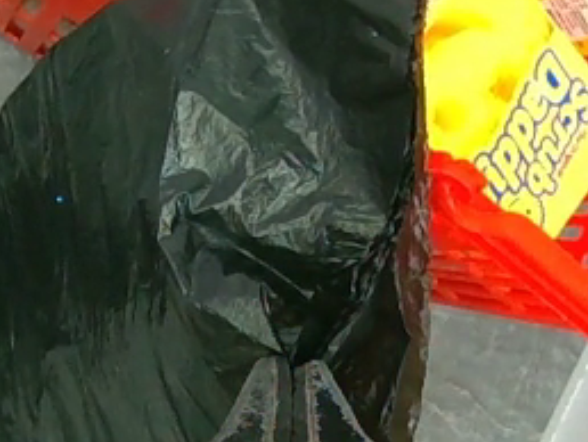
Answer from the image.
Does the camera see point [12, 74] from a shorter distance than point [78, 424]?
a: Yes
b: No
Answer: b
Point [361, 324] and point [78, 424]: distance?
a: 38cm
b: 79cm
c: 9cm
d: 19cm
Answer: c
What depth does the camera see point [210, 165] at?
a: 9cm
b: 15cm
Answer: b
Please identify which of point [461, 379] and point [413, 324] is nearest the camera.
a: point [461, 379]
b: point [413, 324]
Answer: b
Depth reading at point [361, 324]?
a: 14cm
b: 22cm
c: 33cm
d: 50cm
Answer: a
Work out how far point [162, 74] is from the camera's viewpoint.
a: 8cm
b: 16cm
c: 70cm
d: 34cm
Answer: b
